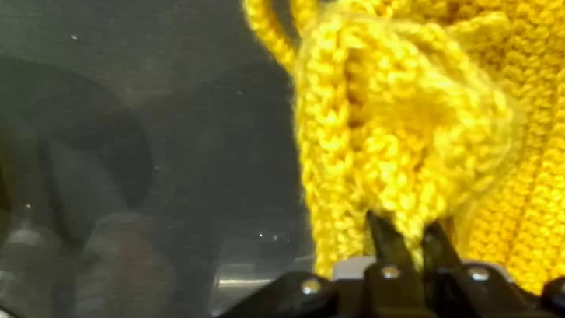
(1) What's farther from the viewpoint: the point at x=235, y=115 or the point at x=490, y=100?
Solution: The point at x=235, y=115.
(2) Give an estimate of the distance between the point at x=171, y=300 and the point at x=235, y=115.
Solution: 12.6cm.
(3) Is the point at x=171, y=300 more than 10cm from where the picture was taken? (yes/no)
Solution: Yes.
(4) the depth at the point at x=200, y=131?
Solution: 27.2cm.
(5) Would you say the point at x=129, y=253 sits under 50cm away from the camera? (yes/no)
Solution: Yes.
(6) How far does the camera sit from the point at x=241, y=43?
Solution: 25.1cm.
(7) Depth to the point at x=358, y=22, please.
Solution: 16.0cm.
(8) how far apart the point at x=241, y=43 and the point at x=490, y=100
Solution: 12.6cm.
